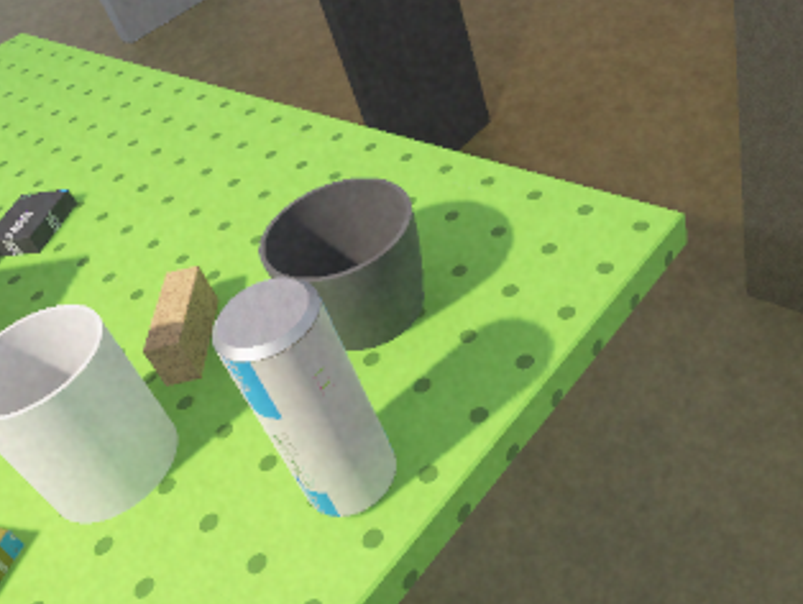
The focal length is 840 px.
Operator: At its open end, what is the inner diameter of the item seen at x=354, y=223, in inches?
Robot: approx. 4 inches
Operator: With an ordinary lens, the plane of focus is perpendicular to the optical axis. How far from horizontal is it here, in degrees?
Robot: approx. 49 degrees
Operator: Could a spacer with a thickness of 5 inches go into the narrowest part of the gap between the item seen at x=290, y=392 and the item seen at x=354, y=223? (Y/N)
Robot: N
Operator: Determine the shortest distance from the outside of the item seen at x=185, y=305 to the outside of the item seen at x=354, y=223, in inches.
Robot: approx. 3 inches
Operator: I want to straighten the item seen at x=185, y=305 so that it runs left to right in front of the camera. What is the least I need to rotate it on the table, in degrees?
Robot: approx. 89 degrees
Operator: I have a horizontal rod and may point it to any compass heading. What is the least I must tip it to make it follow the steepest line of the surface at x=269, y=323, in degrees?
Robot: approx. 0 degrees
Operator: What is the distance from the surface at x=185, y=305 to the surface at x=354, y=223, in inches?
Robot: approx. 5 inches
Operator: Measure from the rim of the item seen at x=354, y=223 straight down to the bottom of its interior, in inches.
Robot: approx. 3 inches
